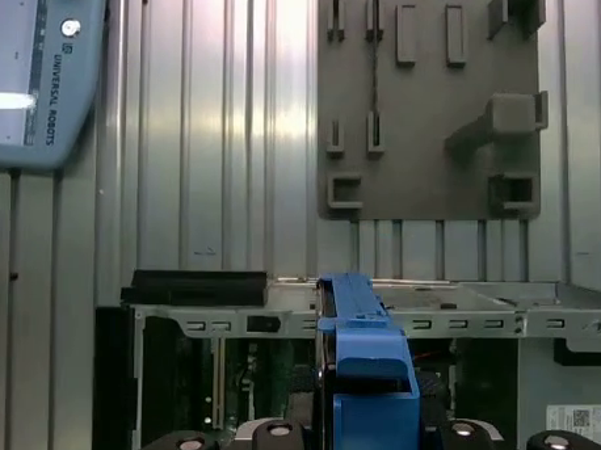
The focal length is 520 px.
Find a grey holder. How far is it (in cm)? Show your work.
Pixel: (433, 106)
Endpoints: (319, 103), (546, 103)
Size in pixels = 546 − 319 = 227 px
Actual size ≈ 20.1 cm
Depth = focal length × actual size / size in pixels = 520 × 20.1 / 227 = 46.0 cm
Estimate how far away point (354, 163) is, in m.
0.48
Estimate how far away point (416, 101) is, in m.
0.48
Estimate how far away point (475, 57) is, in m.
0.49
